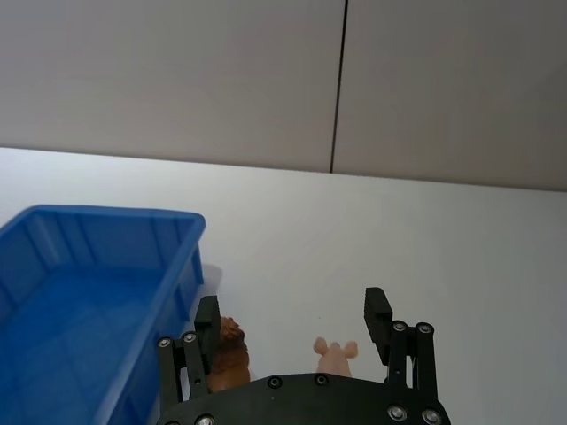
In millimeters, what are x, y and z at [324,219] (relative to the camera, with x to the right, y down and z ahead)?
(55, 8, 453)

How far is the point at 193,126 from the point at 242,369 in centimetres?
42.1

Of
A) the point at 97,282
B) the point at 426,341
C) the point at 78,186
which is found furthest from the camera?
the point at 78,186

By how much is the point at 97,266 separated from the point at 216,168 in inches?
9.83

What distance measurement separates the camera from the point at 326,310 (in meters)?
0.334

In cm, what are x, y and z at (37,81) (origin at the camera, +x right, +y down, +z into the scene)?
(-38.3, -20.5, 54.1)

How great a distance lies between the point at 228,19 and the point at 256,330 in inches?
15.53

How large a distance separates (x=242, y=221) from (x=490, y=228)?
31.5 centimetres

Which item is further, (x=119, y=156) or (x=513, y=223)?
(x=119, y=156)

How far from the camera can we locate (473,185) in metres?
0.523

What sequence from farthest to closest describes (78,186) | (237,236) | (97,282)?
(78,186), (237,236), (97,282)

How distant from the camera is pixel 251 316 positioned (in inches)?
12.84

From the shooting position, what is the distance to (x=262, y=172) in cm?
55.2

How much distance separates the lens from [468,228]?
0.439 meters

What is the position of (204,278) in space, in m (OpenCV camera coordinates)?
(-0.081, 0.069, 0.365)

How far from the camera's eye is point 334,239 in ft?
1.384

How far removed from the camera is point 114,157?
0.586 meters

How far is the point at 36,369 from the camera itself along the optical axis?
10.75 inches

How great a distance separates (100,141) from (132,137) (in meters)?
0.060

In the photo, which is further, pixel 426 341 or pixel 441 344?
pixel 441 344

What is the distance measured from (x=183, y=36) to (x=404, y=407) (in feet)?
1.683

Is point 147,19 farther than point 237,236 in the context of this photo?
Yes

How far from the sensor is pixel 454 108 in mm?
477
